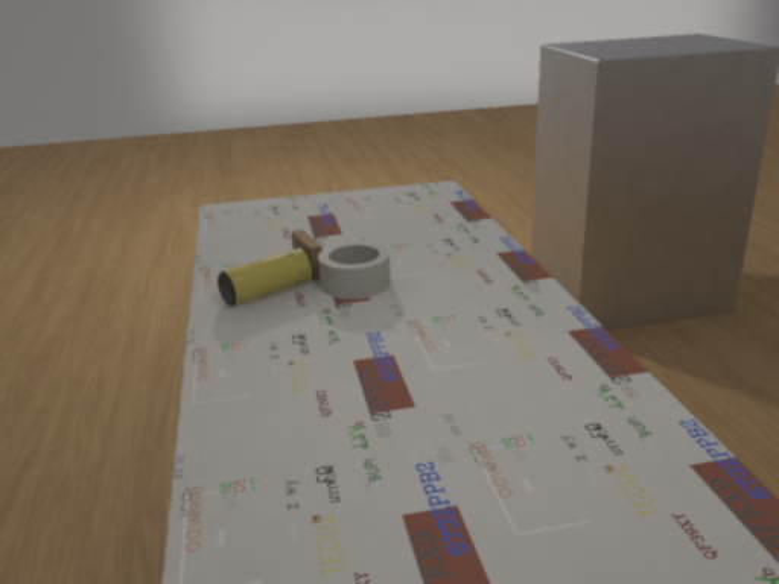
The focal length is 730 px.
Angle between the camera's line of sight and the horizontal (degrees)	25
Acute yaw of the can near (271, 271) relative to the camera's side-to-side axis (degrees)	38
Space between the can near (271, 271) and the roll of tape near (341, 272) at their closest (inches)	0.4
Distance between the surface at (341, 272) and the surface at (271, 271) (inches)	4.0
